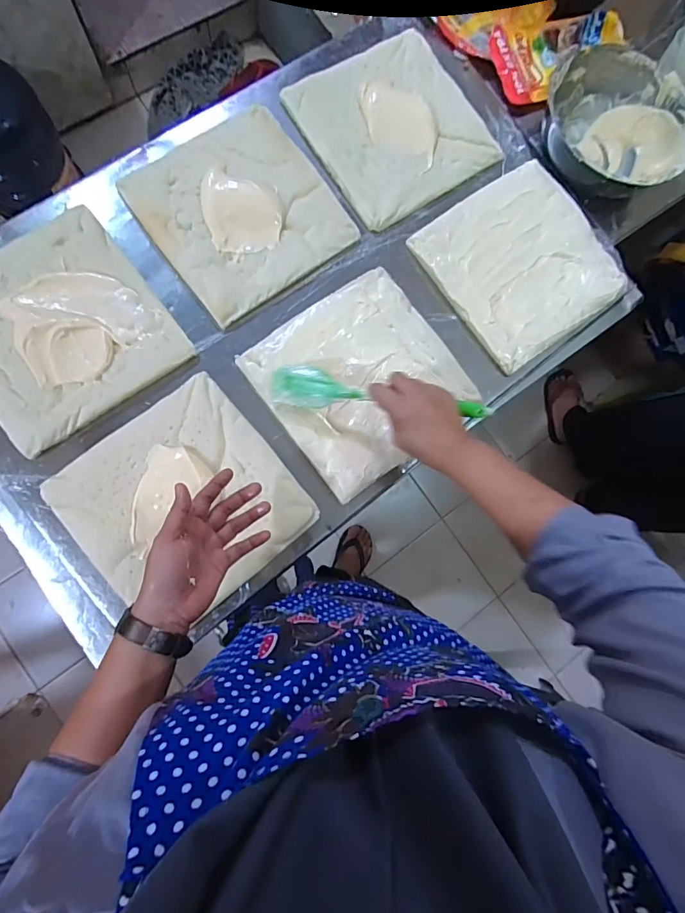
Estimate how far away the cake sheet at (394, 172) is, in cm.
69.0
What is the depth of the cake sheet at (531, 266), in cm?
67.7
